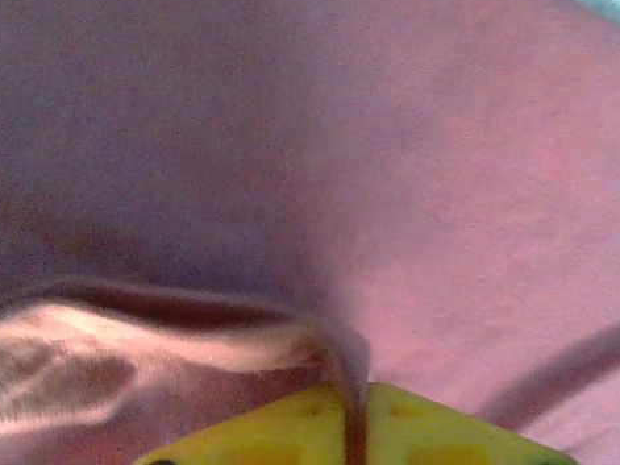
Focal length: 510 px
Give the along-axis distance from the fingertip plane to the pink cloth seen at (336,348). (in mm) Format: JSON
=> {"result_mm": 24}
